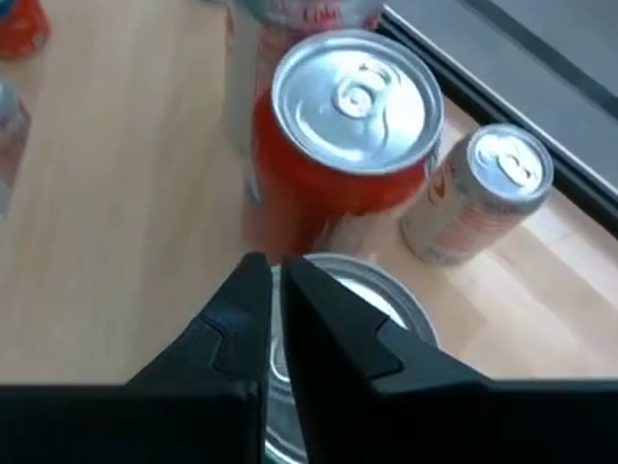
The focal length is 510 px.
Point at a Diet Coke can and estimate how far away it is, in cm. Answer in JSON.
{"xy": [493, 179], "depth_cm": 31.6}
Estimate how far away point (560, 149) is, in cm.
45.2
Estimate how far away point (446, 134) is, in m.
0.470
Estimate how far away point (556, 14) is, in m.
1.678
